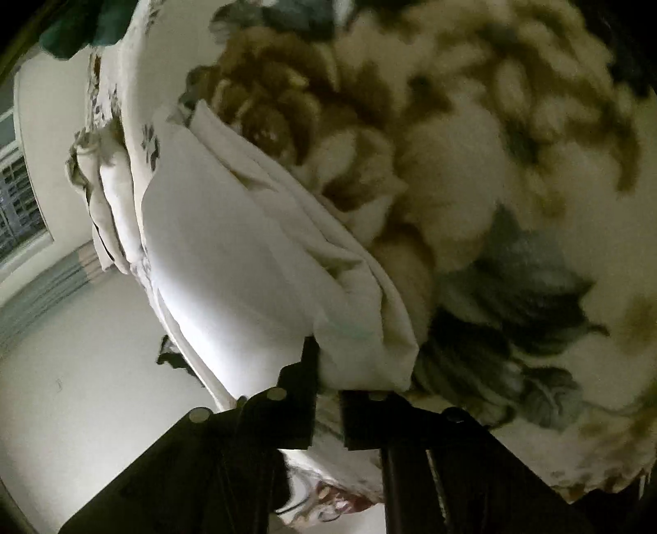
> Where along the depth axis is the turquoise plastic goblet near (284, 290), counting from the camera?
no turquoise plastic goblet in view
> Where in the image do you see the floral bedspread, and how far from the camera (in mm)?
(513, 164), 59 millimeters
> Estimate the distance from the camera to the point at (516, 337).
83 millimeters
